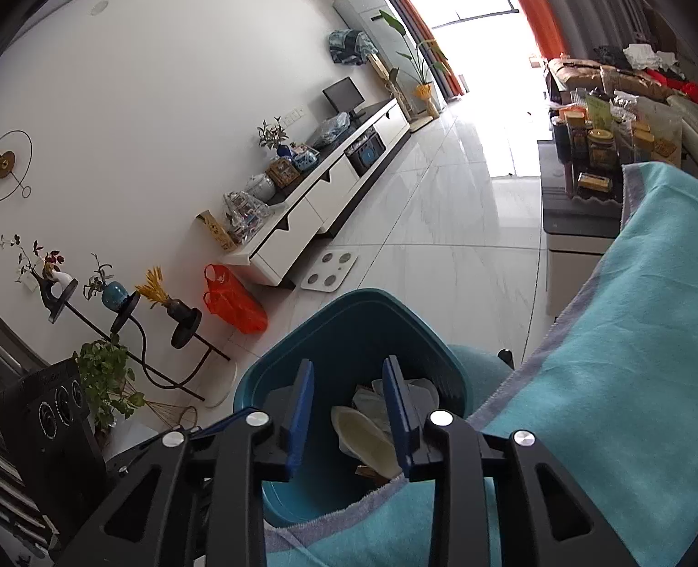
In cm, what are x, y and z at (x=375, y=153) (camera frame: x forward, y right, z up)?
(194.1, 20.0, 97.5)

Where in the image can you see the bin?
(344, 320)

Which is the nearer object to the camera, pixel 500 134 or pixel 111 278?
pixel 111 278

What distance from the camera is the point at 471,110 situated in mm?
2177

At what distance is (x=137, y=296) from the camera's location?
100.2 centimetres

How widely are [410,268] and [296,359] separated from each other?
0.994 m

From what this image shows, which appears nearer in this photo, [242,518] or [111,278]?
[242,518]

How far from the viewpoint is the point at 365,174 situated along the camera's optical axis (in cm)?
187.5

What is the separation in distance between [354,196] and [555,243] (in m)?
1.474

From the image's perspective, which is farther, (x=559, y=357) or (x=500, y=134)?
(x=500, y=134)

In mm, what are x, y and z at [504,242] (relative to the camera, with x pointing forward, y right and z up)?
(1051, 652, 179)

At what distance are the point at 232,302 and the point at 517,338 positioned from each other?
127.2 centimetres

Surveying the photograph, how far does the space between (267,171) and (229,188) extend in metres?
0.269

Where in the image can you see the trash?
(367, 434)

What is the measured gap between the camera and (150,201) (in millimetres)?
1202

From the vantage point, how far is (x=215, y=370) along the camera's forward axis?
1467 mm

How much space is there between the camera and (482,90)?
2.440m

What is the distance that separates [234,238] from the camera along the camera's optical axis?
1477mm

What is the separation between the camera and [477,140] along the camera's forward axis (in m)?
1.749
